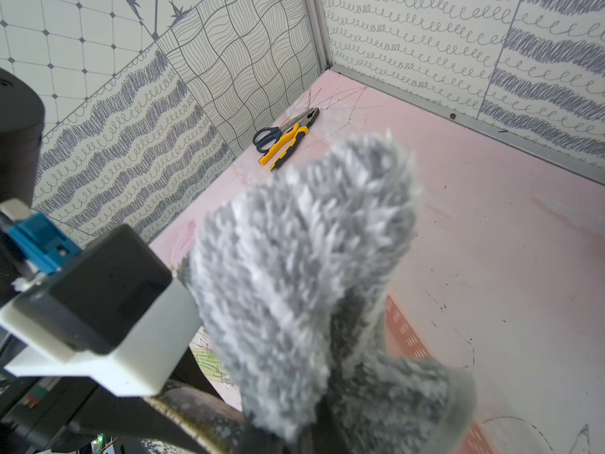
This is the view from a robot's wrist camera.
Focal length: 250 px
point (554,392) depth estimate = 0.307 m
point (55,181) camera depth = 0.427 m
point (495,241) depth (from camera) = 0.385 m
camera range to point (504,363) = 0.327 m
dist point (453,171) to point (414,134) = 0.103 m
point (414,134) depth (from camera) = 0.498 m
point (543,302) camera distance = 0.343 m
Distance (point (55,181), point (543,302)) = 0.771 m
